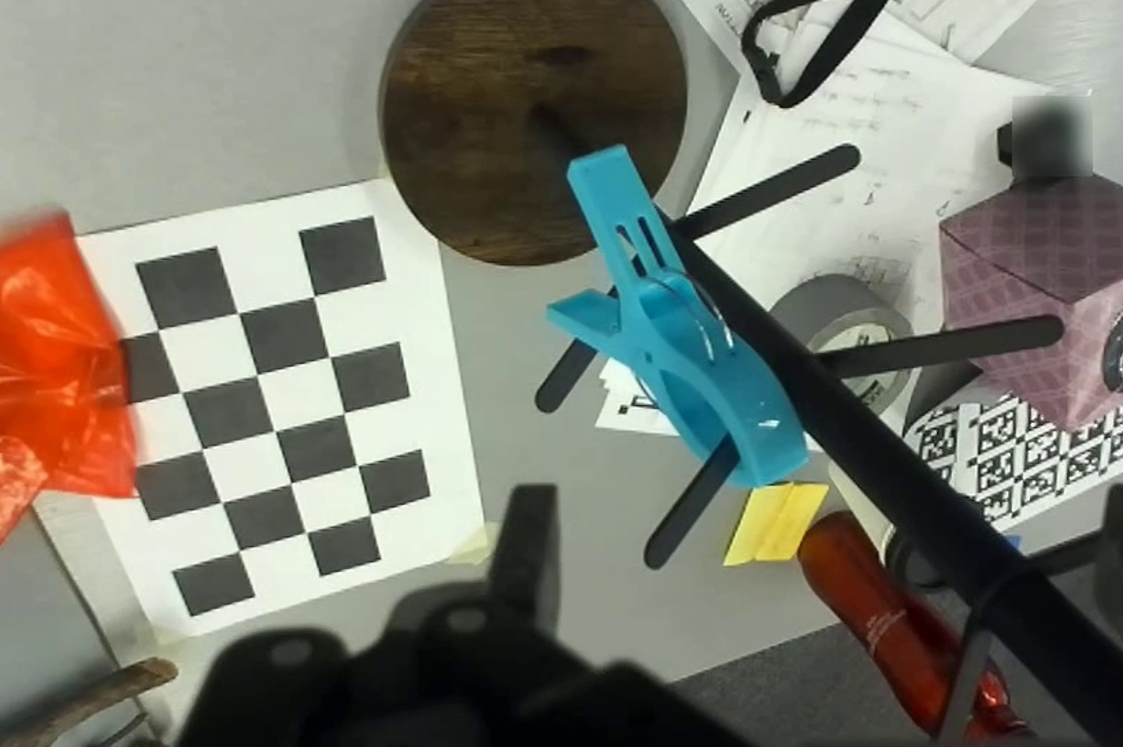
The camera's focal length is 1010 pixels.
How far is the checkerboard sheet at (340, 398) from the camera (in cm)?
55.5
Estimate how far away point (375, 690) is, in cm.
11.1
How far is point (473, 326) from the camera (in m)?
0.60
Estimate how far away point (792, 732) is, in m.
2.38
